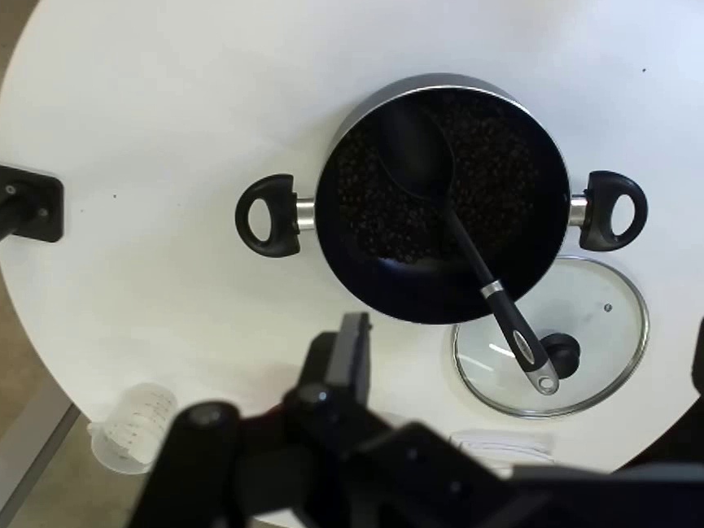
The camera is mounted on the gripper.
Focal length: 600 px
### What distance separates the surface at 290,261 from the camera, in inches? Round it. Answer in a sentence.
In this image, the depth of the surface at 290,261 is roughly 28 in.

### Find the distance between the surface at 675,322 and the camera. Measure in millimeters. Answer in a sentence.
The distance between the lens and the surface at 675,322 is 709 mm.

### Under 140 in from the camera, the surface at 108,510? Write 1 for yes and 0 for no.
1

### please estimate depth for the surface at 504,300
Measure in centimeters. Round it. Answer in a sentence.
Along the camera's viewing axis, the surface at 504,300 is 58 cm out.

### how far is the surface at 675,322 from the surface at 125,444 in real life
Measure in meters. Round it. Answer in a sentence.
The direct distance between the surface at 125,444 and the surface at 675,322 works out to 0.72 m.

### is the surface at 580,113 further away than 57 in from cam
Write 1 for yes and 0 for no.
0

